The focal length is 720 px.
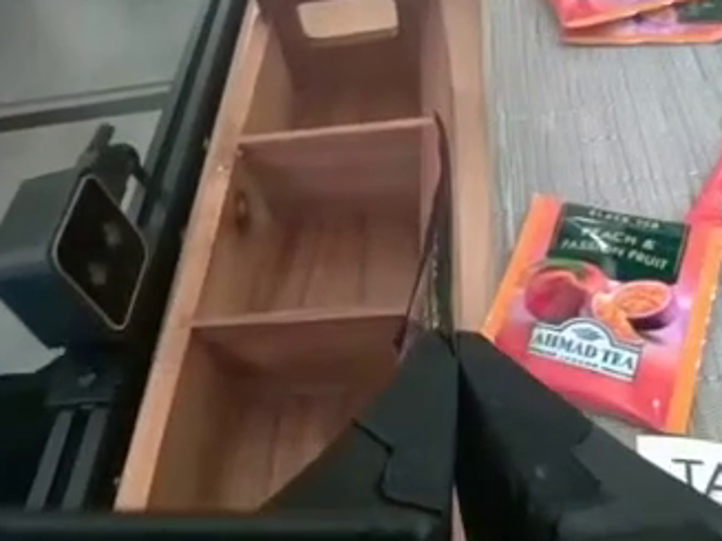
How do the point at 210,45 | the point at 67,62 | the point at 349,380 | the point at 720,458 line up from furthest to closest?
the point at 67,62 → the point at 210,45 → the point at 349,380 → the point at 720,458

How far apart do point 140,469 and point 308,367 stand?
0.054m

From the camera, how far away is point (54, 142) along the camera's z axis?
6.171 ft

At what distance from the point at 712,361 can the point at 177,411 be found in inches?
5.92

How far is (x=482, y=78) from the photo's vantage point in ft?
1.035

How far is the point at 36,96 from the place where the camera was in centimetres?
205.4

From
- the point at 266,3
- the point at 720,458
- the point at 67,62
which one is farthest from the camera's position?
the point at 67,62

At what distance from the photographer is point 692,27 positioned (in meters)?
0.304

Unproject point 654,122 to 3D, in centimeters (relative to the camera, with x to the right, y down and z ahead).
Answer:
(11.5, -5.8, 27.4)

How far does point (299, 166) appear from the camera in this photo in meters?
0.248

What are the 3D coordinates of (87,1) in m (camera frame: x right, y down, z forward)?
(-0.907, -0.895, 2.392)

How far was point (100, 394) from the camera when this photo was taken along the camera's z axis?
9.66 inches

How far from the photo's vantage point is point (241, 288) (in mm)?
235

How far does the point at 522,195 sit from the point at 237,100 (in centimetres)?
11.0

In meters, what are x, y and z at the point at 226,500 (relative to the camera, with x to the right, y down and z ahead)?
(-0.037, 0.064, 0.203)

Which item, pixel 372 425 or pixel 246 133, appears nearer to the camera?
pixel 372 425

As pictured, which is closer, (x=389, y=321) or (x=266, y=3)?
(x=389, y=321)

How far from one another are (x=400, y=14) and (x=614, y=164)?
10.1 cm

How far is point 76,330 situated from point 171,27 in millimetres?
2116

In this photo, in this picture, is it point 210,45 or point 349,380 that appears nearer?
point 349,380

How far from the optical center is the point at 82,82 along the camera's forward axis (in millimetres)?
2049

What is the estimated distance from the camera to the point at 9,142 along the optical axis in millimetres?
1927
